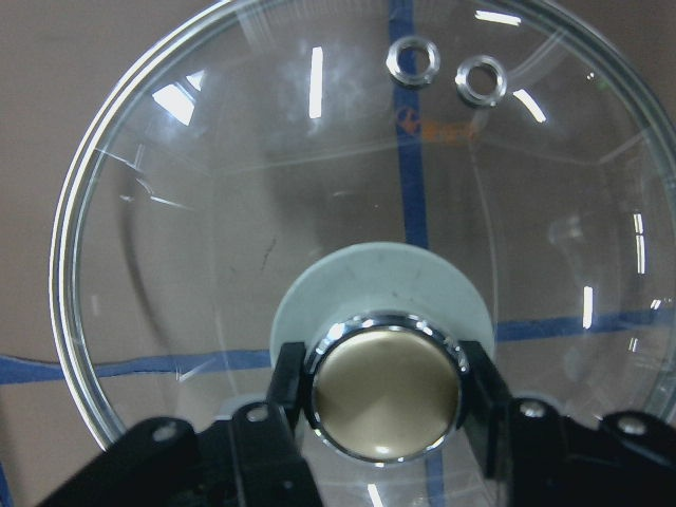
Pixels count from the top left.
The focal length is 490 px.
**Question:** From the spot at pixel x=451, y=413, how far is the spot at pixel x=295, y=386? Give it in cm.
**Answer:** Approximately 4.0 centimetres.

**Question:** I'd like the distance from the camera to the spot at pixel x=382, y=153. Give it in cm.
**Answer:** The camera is 20.5 centimetres from the spot at pixel x=382, y=153.

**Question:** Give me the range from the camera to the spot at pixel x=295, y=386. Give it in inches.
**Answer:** About 5.0 inches from the camera.

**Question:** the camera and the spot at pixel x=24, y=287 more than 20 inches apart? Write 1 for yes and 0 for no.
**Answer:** 0

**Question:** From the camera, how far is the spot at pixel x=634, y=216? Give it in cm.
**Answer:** Close to 20.3 centimetres.

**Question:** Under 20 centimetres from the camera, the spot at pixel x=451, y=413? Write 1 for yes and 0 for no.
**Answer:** 1

